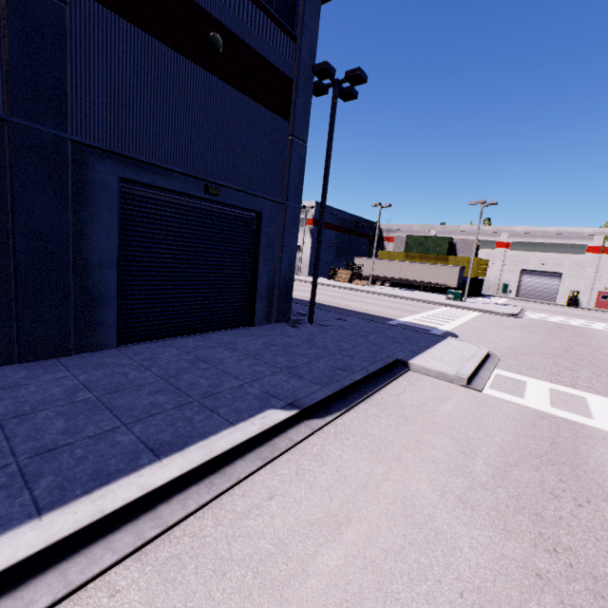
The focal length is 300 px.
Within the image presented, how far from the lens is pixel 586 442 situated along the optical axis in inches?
247

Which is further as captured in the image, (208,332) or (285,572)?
(208,332)

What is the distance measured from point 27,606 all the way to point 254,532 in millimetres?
1982

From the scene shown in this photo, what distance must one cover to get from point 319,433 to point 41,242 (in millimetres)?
6998

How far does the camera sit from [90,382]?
6062mm

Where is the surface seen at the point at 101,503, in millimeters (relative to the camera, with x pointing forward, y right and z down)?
(3316, -2213, 2182)

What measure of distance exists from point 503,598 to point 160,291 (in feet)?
31.2

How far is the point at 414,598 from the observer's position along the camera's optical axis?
2973 mm

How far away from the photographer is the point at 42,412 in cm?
489

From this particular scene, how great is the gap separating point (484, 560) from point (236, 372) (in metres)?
5.45

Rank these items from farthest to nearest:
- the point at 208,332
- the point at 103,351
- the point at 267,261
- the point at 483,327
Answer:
the point at 483,327
the point at 267,261
the point at 208,332
the point at 103,351

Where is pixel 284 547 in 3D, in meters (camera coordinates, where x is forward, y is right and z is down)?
(3.35, -0.21, 2.68)

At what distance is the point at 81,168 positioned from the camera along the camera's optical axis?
22.8ft

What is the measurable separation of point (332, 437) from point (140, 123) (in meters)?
8.71

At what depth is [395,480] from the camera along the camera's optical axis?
15.0 ft

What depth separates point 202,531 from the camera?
3.44m

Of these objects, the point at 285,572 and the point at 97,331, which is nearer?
the point at 285,572

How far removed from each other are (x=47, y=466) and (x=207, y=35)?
10838 millimetres

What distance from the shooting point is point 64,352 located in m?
7.14

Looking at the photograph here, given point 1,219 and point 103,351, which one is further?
point 103,351

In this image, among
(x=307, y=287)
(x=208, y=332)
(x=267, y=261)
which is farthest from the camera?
(x=307, y=287)

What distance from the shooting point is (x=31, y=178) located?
6.18 metres

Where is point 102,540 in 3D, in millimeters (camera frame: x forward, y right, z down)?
(3146, -2089, 2443)
